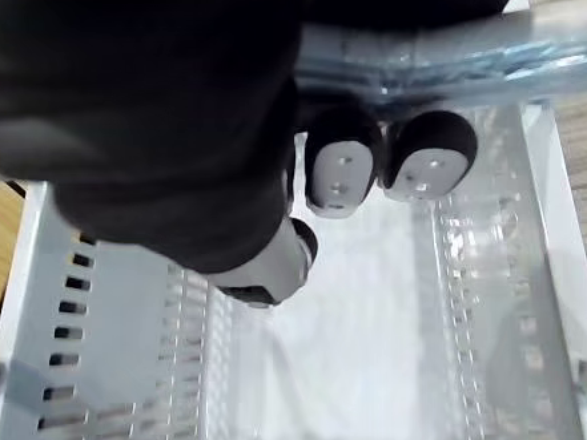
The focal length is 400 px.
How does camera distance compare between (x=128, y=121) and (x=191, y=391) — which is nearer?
(x=128, y=121)

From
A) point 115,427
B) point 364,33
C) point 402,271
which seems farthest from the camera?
point 402,271

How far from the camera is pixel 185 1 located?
0.148 feet

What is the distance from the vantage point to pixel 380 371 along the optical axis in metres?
0.34

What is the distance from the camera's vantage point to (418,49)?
82mm

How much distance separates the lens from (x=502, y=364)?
23.4 centimetres

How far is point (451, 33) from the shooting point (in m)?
0.08

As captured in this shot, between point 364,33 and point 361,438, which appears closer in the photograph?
point 364,33

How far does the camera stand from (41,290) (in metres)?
0.21

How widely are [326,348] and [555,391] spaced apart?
0.748 ft

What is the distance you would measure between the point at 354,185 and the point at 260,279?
0.107ft

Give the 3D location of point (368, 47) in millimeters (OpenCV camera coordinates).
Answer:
(15, -34, 82)

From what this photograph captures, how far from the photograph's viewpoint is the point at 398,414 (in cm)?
33.0

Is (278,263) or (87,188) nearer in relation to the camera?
(87,188)

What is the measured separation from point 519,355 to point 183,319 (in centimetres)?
24.6

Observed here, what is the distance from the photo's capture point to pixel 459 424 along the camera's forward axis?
0.31 meters

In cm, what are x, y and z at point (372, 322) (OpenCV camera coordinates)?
(6.8, 9.0, 35.9)

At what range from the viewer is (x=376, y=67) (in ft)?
0.27

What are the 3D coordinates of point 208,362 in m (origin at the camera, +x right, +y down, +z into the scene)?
(-0.077, 0.129, 0.358)

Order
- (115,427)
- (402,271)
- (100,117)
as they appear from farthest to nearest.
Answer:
(402,271) → (115,427) → (100,117)

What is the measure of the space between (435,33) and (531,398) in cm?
17.7

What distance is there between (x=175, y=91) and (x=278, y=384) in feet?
1.13

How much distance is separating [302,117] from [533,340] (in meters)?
0.16
